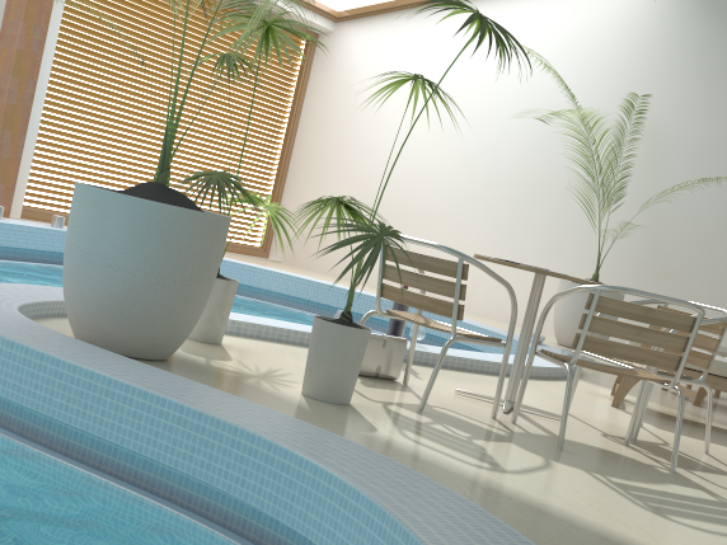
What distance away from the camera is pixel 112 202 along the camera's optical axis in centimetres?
438

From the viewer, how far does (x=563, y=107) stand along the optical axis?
41.9 ft

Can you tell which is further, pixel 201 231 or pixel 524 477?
pixel 201 231

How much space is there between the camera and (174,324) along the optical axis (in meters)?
4.54

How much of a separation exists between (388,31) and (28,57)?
5114mm

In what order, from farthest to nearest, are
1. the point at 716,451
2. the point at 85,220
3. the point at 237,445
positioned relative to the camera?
1. the point at 716,451
2. the point at 85,220
3. the point at 237,445

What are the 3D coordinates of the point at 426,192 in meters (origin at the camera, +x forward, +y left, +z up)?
(13.64, -0.76, 0.96)

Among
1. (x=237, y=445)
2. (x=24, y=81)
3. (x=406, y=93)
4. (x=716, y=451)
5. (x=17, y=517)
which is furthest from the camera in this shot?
(x=406, y=93)

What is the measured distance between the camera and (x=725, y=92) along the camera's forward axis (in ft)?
38.7

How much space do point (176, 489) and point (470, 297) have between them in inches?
385

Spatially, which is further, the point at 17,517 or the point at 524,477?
the point at 524,477

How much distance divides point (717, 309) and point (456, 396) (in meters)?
1.44

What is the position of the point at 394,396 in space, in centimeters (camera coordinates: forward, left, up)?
(519, -14, -57)

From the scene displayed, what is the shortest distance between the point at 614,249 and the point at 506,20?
9.98 feet

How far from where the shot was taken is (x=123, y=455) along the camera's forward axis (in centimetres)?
371

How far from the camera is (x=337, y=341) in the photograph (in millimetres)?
4560

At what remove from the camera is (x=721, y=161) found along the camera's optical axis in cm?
1175

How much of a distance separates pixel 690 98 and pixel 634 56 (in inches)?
31.8

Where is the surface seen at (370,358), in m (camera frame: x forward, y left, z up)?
(5.62, -0.03, -0.43)

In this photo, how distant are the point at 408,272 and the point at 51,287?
5.98ft

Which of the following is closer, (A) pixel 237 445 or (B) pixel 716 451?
(A) pixel 237 445

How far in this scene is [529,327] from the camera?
573cm

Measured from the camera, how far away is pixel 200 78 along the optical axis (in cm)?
1352
